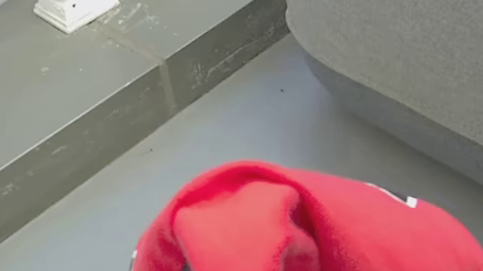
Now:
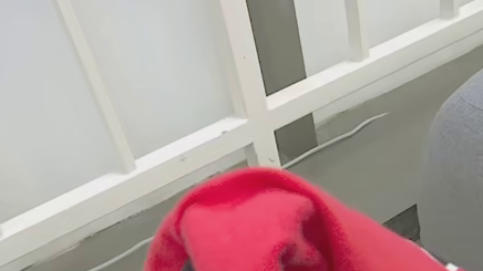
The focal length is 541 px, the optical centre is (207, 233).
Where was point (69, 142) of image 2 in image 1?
out of view
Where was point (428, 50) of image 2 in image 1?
out of view
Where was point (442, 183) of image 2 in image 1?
out of view
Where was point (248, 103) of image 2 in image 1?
out of view
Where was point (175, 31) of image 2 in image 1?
out of view
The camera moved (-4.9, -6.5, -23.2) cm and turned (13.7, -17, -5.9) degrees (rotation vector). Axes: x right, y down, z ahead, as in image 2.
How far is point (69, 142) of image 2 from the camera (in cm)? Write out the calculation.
Match in image 1: out of view, so can't triangulate
Depth by eye: about 93.2 cm
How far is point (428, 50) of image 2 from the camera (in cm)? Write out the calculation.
Match in image 1: out of view, so can't triangulate
Depth by eye: about 86.7 cm
